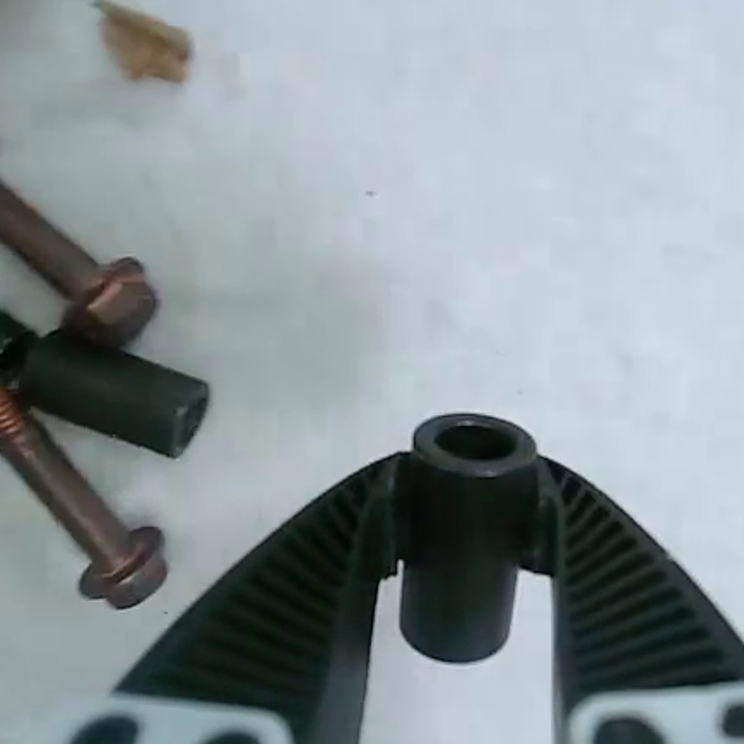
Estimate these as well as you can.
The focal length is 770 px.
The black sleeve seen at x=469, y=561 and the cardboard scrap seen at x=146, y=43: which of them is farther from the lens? the cardboard scrap
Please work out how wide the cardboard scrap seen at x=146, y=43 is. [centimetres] 1.9 cm
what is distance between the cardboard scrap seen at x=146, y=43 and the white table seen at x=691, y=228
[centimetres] 12.3 cm
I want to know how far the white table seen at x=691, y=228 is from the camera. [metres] 0.171 m
